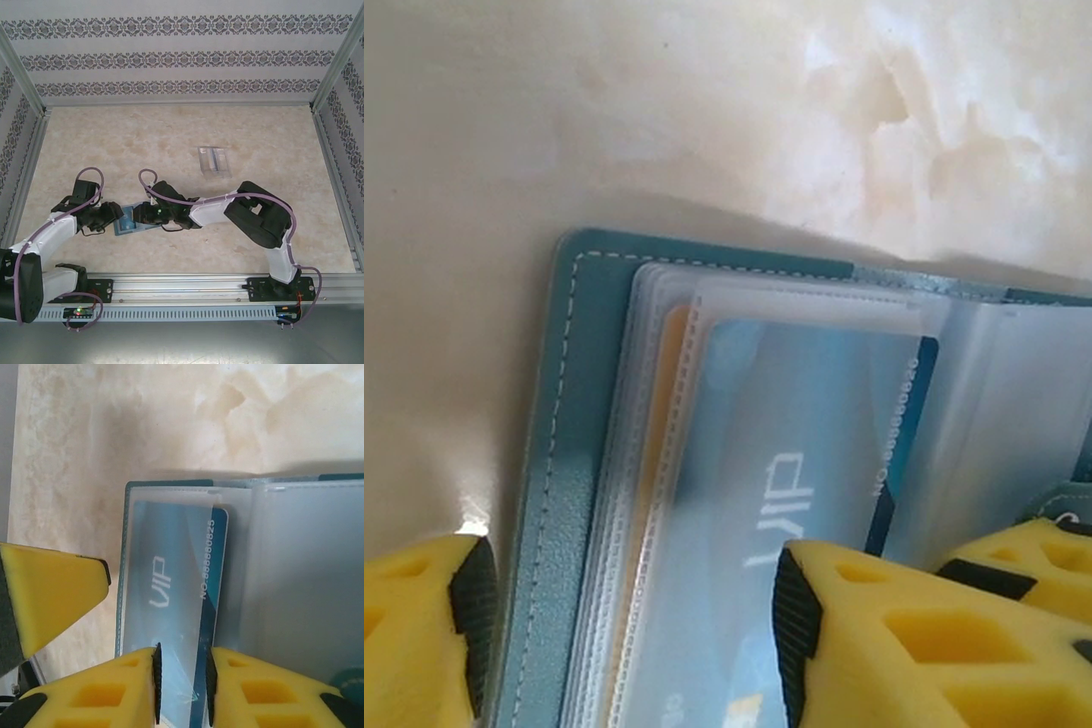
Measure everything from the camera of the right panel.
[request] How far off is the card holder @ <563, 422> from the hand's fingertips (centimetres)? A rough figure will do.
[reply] about 2cm
